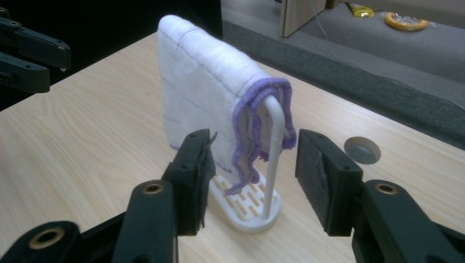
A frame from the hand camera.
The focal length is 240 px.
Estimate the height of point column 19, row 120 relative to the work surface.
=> 0 millimetres.
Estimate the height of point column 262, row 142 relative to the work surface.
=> 149 millimetres.
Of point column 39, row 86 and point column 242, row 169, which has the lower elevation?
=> Point column 242, row 169.
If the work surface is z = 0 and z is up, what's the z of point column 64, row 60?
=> 178 millimetres.
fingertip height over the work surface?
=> 202 millimetres.
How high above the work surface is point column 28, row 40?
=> 198 millimetres.
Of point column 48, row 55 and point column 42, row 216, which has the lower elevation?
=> Point column 42, row 216.
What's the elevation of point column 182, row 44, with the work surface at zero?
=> 195 millimetres.
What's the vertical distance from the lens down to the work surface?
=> 293 millimetres.
